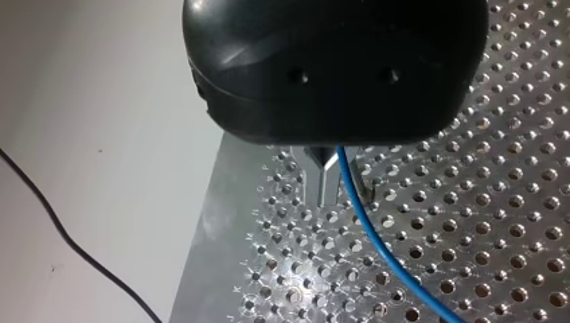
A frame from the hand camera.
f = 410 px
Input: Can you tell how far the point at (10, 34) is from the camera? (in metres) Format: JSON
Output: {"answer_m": 1.900}
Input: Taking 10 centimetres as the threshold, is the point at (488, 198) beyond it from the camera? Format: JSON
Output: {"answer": true}
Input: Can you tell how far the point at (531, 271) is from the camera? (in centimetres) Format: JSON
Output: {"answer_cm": 25.0}
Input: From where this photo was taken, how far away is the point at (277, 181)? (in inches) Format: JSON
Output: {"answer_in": 13.1}
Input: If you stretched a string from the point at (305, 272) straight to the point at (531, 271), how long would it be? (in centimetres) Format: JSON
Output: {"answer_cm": 14.3}
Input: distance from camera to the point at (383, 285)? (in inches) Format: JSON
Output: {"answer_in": 10.7}
